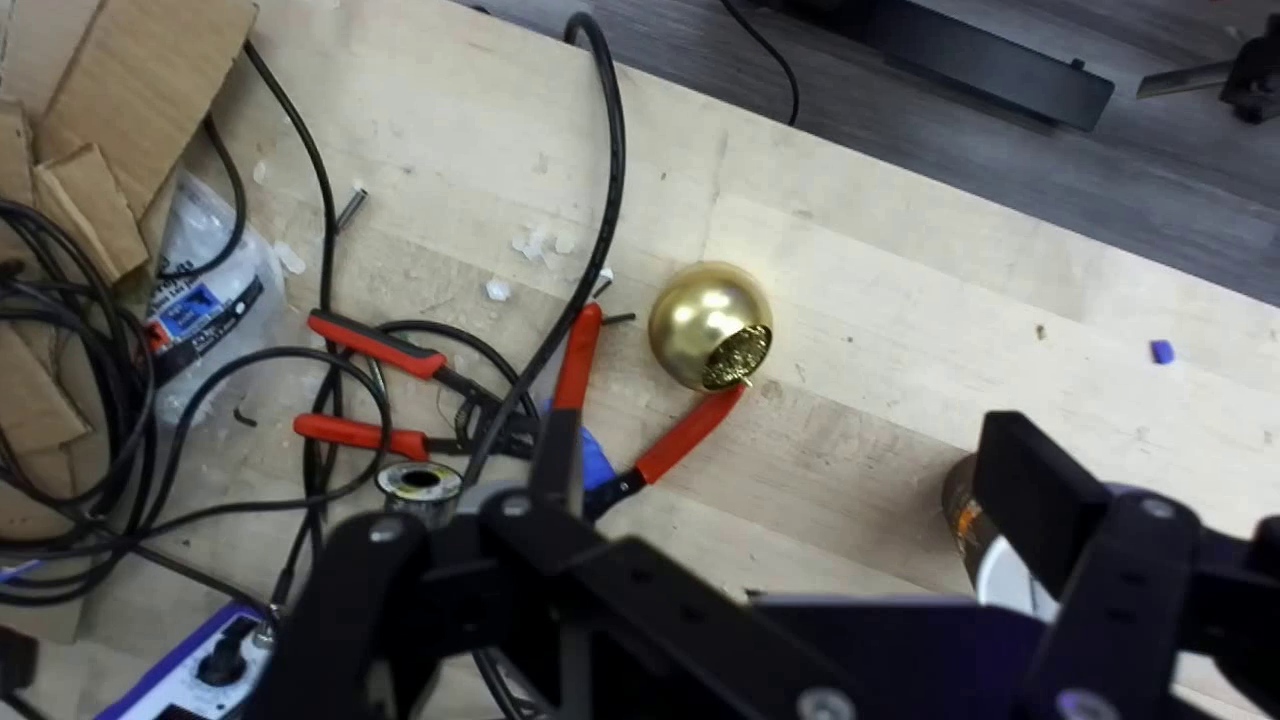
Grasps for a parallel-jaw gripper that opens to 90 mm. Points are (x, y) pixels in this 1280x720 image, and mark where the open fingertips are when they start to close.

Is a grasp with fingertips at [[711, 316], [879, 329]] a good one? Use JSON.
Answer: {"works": false, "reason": "finger_hits_object"}

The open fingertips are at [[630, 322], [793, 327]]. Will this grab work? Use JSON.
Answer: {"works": true}

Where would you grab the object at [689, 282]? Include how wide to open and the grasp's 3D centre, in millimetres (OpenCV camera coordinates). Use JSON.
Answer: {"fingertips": [[630, 324], [792, 333]], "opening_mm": 86, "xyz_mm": [35, -17, 390]}

